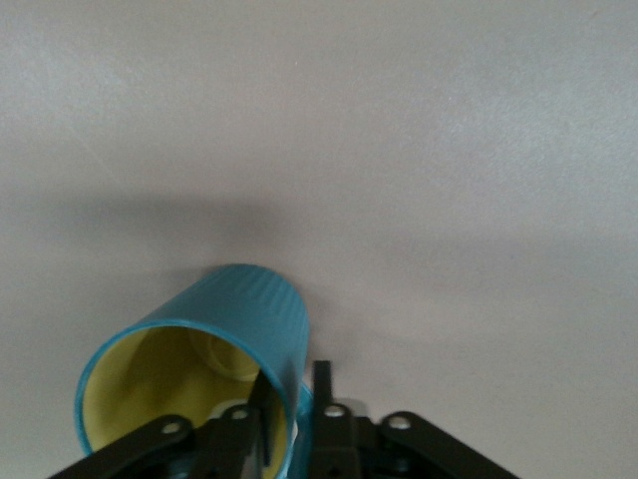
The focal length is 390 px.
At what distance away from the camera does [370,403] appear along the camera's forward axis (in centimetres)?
23.1

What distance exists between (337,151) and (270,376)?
12.0 cm

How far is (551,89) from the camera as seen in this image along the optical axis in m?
0.196

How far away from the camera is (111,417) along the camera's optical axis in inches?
6.17

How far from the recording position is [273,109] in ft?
0.661

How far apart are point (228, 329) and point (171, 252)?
0.324 feet

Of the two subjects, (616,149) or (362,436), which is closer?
(362,436)

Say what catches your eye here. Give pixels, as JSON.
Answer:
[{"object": "cup", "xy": [225, 345]}]

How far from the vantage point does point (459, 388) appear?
0.744ft

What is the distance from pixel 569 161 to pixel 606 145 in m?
0.020

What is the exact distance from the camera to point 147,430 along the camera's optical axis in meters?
0.108

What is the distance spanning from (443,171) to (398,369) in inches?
4.60

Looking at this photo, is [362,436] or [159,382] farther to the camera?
[159,382]

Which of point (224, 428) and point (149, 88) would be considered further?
point (149, 88)

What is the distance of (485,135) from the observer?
202 millimetres

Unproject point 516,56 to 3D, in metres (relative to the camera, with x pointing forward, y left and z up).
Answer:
(0.194, -0.099, 0.094)

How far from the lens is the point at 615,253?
0.208m

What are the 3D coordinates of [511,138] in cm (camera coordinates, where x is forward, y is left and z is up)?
(20.1, -10.0, 5.4)
